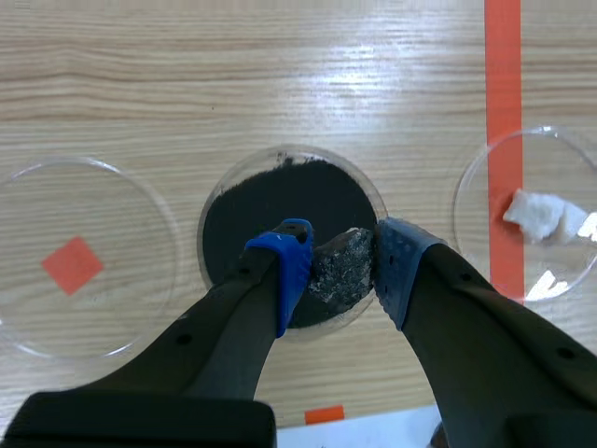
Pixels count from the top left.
Estimate depth: the rough grey mineral at [340, 269]. [mm] Just the number. Answer: 141
What's the 3D distance the spot at pixel [271, 380] to the rough grey mineral at [340, 269], in mm? Just the number. Answer: 84
Please compute the straight-line distance between the spot at pixel [309, 130] and the spot at pixel [406, 183]. [mm] Just the number. Answer: 59
What distance is the spot at pixel [271, 380] from the camera at, in mm? Just the number. Answer: 188
what depth is the spot at pixel [62, 115] at
[mm] Just the number. Answer: 170
For this image, determine the depth of the spot at pixel [337, 174]. [mm] Just the number. Answer: 188
What's the depth of the spot at pixel [406, 183] in this frame, in mm? Just the number. Answer: 196
